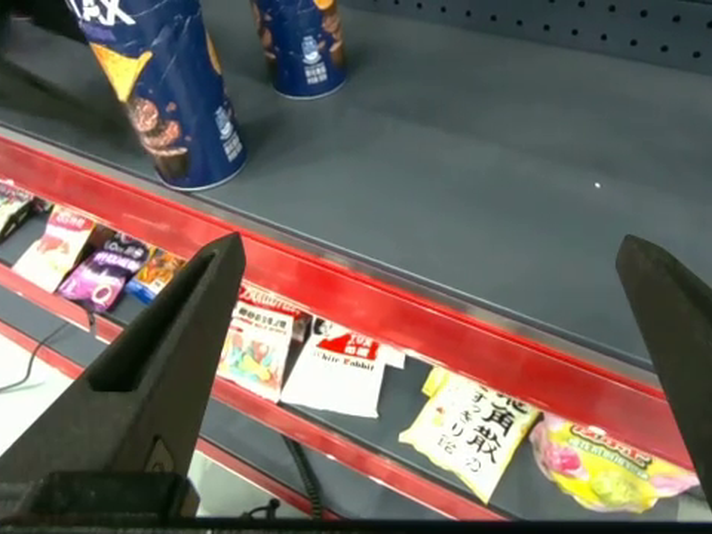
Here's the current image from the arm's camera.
Judging by depth only, is the spot at pixel <361, 321> nearer to the viewer than the snack packets at pixel <482, 423>? yep
Tell me the distance from the viewpoint to the spot at pixel <42, 439>. 71 millimeters
If I'm looking through this camera, how far away is the spot at pixel <18, 168>? 423 millimeters
